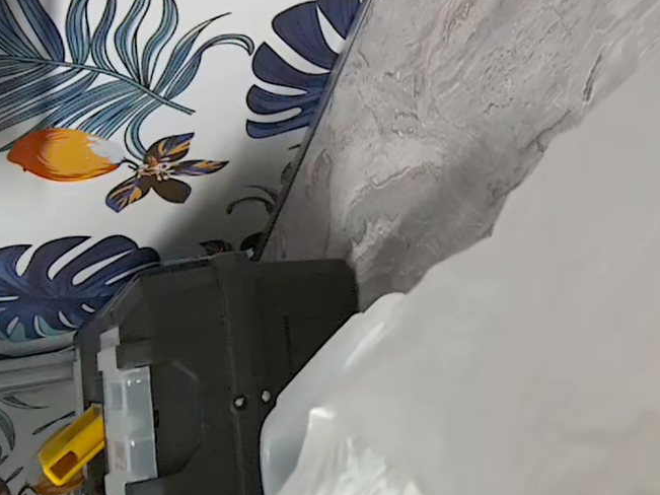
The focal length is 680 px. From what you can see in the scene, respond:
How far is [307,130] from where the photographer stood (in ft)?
2.427

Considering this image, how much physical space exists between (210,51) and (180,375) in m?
0.252

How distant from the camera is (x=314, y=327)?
0.577 meters

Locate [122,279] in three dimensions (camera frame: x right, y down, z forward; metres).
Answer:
(-0.230, 0.031, 0.884)

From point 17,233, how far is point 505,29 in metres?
0.551

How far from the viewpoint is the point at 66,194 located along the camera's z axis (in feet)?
2.375

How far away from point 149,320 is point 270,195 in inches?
12.25

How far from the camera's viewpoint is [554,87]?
35.1 centimetres

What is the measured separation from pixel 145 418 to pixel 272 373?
0.089m

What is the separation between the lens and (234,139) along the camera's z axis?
71.7 cm

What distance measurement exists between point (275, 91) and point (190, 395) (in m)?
0.279

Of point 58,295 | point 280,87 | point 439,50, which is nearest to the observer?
point 439,50

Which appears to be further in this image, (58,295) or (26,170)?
(58,295)

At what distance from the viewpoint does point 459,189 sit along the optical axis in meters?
0.447

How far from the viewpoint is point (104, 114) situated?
643 mm

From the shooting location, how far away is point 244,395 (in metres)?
0.540

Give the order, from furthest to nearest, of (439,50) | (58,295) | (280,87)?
1. (58,295)
2. (280,87)
3. (439,50)

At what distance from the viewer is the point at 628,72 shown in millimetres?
301

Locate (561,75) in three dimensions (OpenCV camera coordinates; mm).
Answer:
(125, -87, 346)

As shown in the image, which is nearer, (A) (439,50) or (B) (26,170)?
(A) (439,50)

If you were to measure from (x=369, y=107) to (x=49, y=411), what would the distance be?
618mm

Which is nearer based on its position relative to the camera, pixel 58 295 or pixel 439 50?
pixel 439 50

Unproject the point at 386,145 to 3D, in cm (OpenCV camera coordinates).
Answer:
(4.8, -7.6, 53.9)
